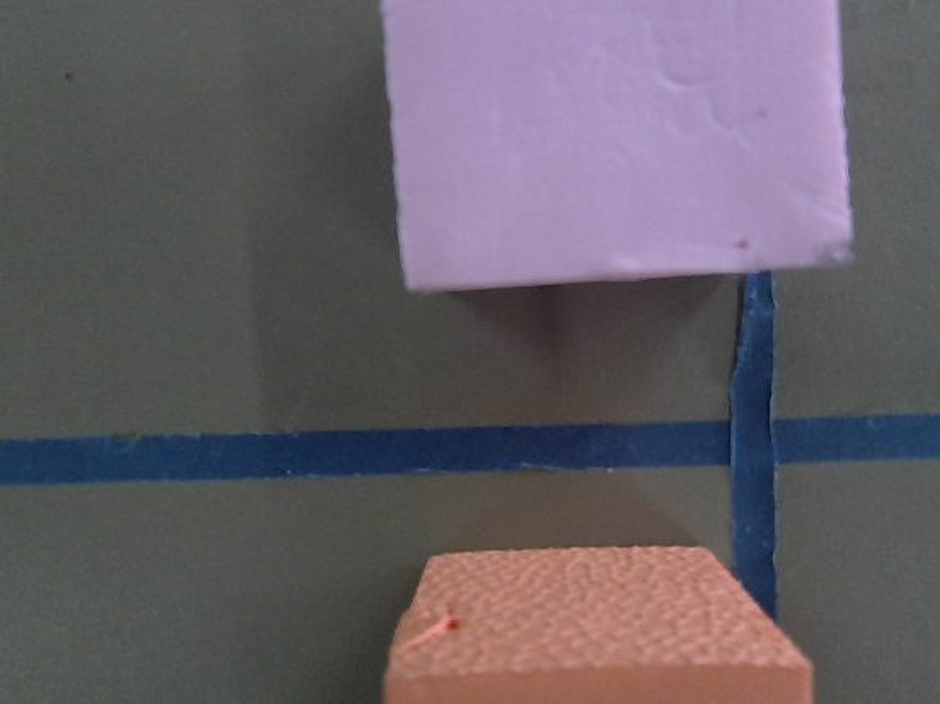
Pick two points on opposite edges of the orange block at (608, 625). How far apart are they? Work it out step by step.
Physical size ≈ 6.1 cm
Endpoints: (398, 625), (777, 625)
Size in the image = 777 − 398 = 379 px
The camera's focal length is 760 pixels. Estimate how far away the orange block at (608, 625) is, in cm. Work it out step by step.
Distance from the camera = focal length × physical size ÷ size in the image = 760 × 6.1 ÷ 379 = 12.2 cm
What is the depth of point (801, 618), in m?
0.166
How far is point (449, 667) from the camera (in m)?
0.109
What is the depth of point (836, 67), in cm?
10.3
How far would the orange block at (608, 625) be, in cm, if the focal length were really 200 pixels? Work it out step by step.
Distance from the camera = focal length × physical size ÷ size in the image = 200 × 6.1 ÷ 379 = 3.2 cm
